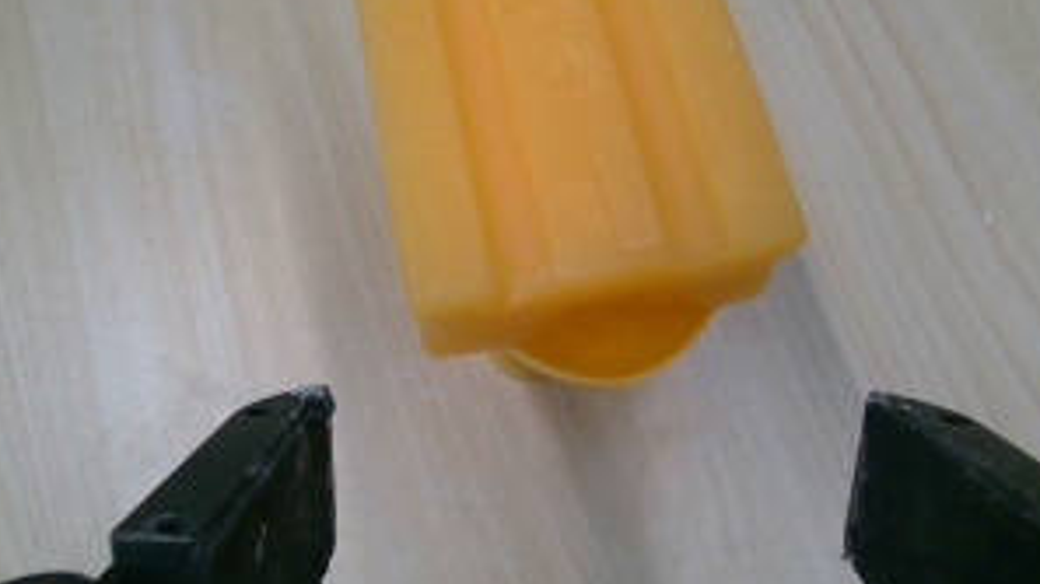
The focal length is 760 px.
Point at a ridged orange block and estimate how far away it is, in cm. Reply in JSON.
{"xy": [597, 215], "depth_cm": 13.2}
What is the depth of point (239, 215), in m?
0.229
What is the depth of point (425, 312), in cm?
12.9
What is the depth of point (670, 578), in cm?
19.9
